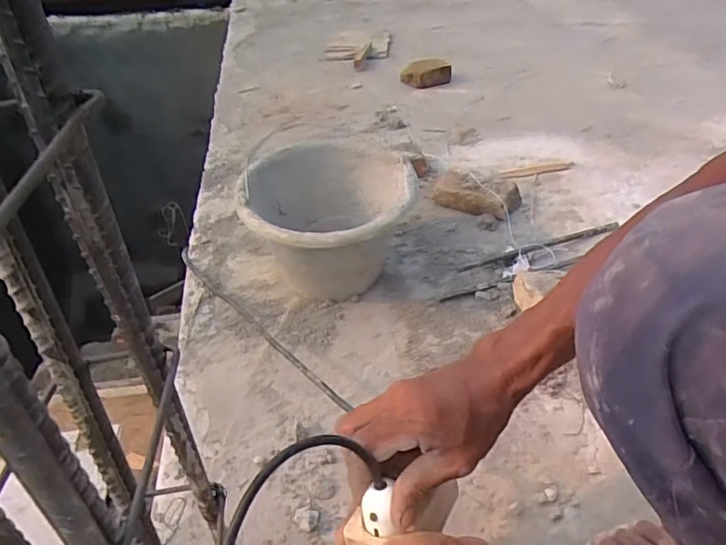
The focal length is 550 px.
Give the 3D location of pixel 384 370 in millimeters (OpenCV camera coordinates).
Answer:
(28, 125, 701)

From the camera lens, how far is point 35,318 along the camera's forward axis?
0.28 m

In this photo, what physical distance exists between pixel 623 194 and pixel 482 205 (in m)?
0.29

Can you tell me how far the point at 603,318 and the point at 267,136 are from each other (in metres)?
1.25

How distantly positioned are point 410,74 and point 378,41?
19.38 inches

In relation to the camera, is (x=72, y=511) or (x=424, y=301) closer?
(x=72, y=511)

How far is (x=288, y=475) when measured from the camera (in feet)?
1.97

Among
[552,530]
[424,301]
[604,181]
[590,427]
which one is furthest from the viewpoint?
[604,181]

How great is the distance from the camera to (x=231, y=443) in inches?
24.79

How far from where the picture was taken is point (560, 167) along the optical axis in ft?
3.67

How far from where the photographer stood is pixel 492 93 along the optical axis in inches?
56.87

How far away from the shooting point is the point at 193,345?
0.77m

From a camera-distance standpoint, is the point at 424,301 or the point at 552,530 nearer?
the point at 552,530

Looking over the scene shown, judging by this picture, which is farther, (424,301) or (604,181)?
(604,181)

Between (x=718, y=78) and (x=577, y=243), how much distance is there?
0.91 metres

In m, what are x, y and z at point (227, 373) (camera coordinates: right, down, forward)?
(-0.177, 0.132, 0.714)

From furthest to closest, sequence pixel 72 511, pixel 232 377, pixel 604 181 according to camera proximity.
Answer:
1. pixel 604 181
2. pixel 232 377
3. pixel 72 511

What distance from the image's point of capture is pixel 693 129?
49.95 inches

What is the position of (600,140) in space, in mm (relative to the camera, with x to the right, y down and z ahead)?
(522, -291, 1206)

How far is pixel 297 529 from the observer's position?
0.55 metres

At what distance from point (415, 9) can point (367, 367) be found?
6.491 ft

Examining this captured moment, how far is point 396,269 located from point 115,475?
1.835 feet

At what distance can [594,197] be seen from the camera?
3.369 ft
